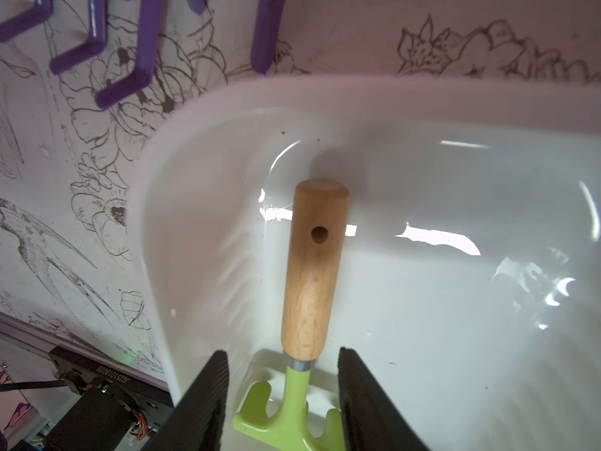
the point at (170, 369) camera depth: 4 inches
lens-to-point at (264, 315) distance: 7 inches
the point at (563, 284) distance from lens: 4 inches
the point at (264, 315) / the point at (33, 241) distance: 9 inches
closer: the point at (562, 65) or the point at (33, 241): the point at (562, 65)
